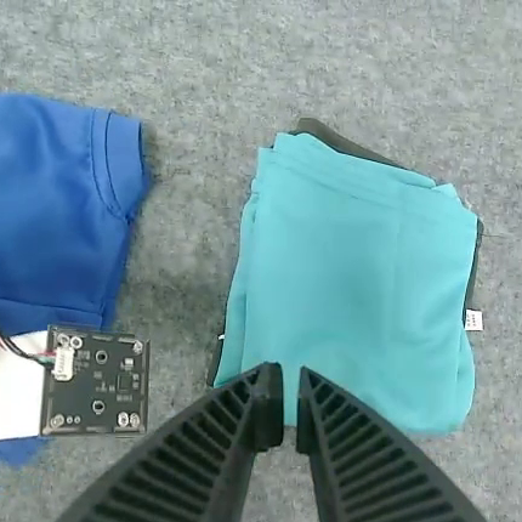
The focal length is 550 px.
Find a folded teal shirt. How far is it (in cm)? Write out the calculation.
Pixel: (358, 293)
Opposite edges: (236, 262), (469, 298)
Size in the image = √((469 − 236)² + (298 − 262)²) = 236 px
Actual size ≈ 14.7 cm
Distance from the camera = focal length × actual size / size in the image = 550 × 14.7 / 236 = 34.3 cm
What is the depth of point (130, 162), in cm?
31.2
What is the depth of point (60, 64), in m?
0.34
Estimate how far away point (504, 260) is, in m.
0.42
